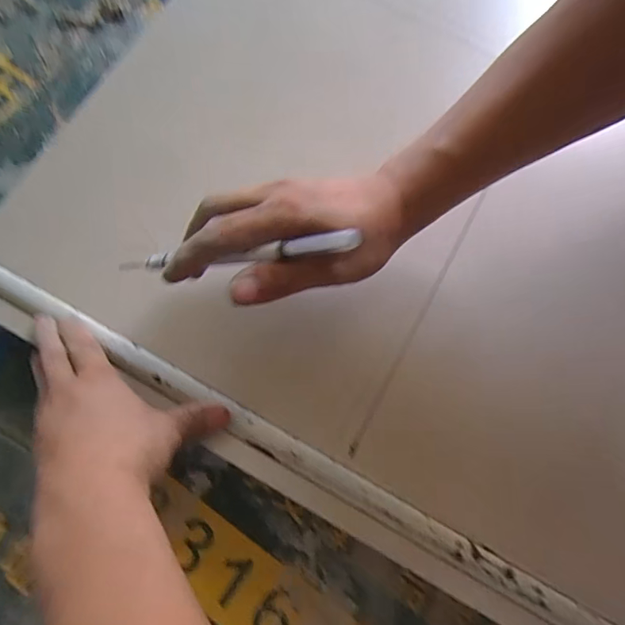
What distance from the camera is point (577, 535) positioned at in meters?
0.331

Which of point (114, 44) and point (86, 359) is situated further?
point (114, 44)

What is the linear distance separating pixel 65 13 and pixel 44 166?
0.180 m

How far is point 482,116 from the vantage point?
0.882 ft

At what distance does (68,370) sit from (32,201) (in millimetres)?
236

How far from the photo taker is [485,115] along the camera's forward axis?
268 mm

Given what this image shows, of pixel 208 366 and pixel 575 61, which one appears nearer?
pixel 575 61

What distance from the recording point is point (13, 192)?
1.450 ft

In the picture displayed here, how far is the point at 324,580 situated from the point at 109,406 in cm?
23.4

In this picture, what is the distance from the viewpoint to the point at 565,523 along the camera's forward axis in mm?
334

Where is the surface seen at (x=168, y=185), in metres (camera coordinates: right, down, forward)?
(-0.158, -0.139, 0.487)

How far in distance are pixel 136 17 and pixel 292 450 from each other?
49.2cm

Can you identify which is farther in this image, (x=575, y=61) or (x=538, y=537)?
(x=538, y=537)

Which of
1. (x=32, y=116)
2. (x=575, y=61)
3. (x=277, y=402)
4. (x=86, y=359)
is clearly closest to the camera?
(x=575, y=61)

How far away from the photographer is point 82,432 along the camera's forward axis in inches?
9.75

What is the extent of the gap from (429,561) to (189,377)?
22.6cm

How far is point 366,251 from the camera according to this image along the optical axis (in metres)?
0.279

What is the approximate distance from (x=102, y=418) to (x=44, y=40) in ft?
1.467

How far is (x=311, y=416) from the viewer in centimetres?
34.7

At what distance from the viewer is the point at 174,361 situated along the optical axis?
0.350 metres

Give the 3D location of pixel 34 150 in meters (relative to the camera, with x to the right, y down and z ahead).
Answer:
(-0.285, -0.166, 0.454)

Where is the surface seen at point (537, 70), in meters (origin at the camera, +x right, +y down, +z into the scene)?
(0.130, -0.140, 0.256)

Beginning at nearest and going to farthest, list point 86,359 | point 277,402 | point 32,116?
point 86,359, point 277,402, point 32,116
